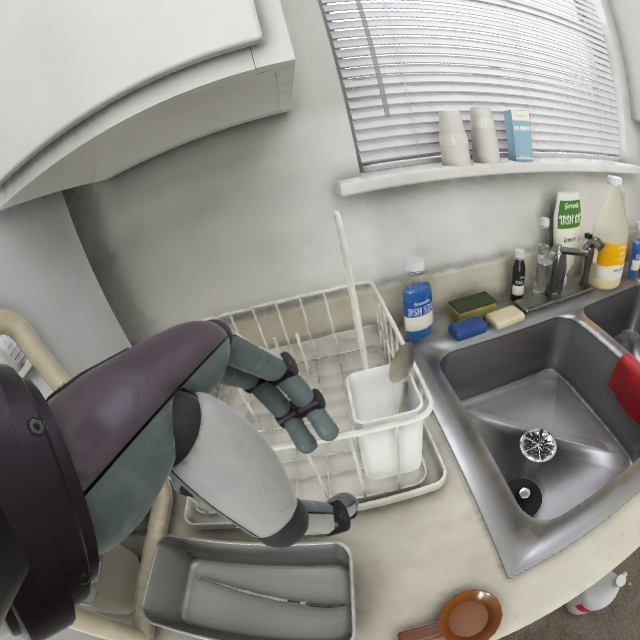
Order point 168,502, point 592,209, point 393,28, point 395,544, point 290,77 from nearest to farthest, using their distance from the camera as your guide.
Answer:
point 290,77
point 395,544
point 168,502
point 393,28
point 592,209

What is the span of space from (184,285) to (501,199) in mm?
699

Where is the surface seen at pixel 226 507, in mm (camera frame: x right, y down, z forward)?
(-28, 55, 76)

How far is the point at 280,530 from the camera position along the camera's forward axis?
0.282 feet

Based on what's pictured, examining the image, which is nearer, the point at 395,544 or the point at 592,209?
the point at 395,544

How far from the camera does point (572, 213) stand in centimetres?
50.2

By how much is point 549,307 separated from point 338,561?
0.66 meters

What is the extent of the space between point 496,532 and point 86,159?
63.8 centimetres

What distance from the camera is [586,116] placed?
0.46 meters

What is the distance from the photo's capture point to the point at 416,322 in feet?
1.85

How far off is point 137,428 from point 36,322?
405 mm

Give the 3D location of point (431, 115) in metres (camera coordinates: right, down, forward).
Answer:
(0.218, -0.400, 0.478)

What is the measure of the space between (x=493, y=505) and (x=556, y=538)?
97 mm

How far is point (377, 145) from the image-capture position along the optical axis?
0.50 metres

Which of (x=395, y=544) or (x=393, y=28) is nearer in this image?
(x=395, y=544)

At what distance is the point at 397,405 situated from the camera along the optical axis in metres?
0.36

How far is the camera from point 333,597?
236mm

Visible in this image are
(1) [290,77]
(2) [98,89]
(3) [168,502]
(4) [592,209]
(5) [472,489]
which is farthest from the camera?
(4) [592,209]

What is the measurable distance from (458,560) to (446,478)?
0.12m

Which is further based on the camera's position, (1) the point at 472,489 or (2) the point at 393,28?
(2) the point at 393,28

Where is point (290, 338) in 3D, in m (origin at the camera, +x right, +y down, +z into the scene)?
(-0.063, 0.039, 0.646)

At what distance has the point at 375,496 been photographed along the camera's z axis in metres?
0.34

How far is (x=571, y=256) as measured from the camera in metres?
0.56
